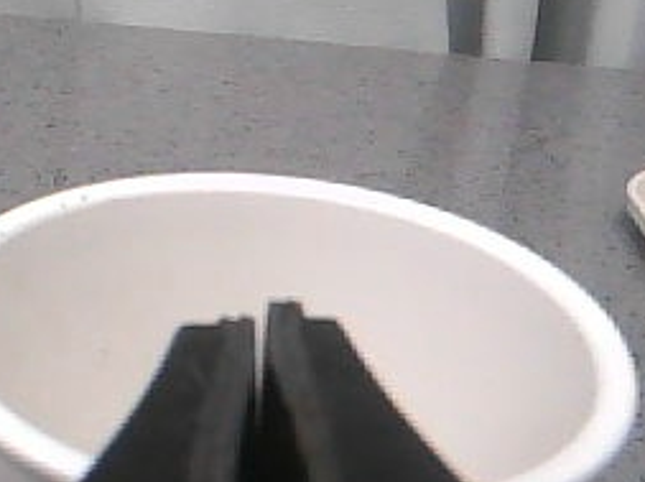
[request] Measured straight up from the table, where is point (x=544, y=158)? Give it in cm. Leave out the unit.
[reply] 0.0
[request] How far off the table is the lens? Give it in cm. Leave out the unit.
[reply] 16.7
